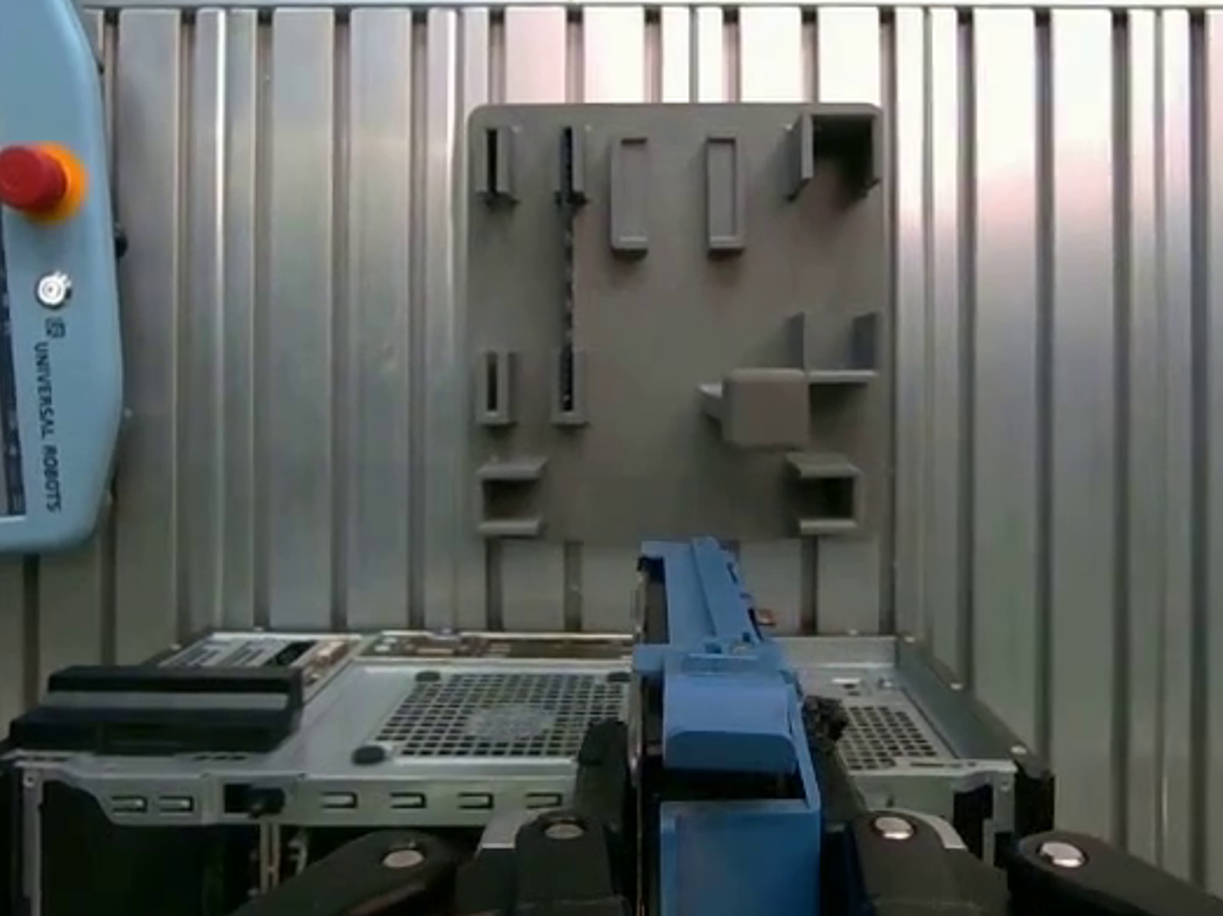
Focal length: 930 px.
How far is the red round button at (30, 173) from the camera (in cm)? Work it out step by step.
True span ≈ 2.9 cm
Endpoints: (18, 209), (39, 147)
Span in the image = √((39 − 18)² + (209 − 147)²) = 65 px
Depth = focal length × true span / span in the image = 930 × 2.9 / 65 = 41.5 cm
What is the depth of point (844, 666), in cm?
44.9
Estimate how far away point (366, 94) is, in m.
0.47
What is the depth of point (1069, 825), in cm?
46.7
